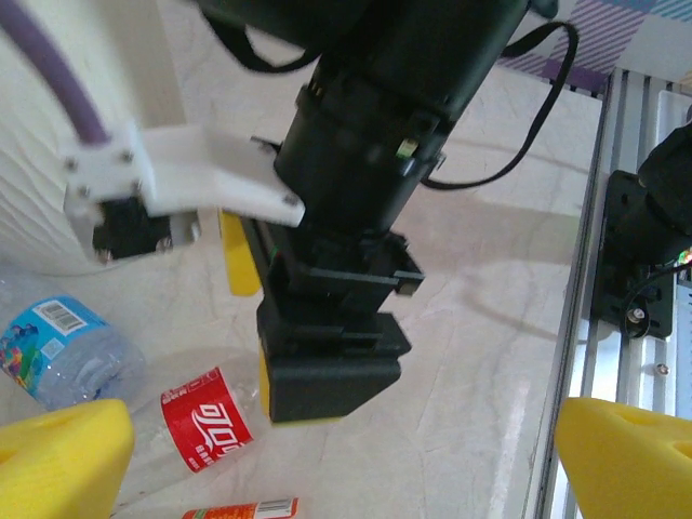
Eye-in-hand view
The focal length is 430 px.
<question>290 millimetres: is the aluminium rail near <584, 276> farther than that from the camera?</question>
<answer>Yes</answer>
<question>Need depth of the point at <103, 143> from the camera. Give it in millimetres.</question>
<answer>Around 119 millimetres.</answer>
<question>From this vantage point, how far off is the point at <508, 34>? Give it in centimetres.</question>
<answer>Close to 13.6 centimetres.</answer>
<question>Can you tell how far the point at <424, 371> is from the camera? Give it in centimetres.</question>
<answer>I'd say 37.1 centimetres.</answer>
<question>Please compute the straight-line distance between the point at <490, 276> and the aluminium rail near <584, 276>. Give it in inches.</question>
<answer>They're about 3.9 inches apart.</answer>
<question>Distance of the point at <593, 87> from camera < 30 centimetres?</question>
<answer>No</answer>
